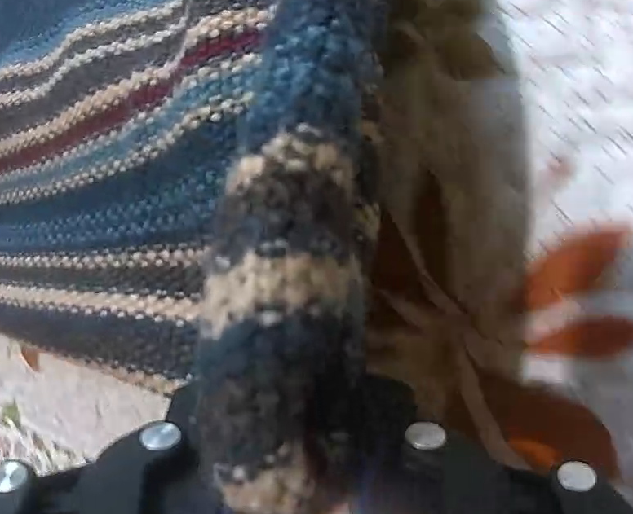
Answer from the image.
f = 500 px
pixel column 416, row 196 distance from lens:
16.3 centimeters
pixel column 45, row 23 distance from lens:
21.8 centimeters
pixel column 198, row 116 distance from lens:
15.4 centimeters
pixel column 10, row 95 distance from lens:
21.8 centimeters
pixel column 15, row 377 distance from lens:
25.3 centimeters
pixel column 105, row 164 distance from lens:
18.1 centimeters
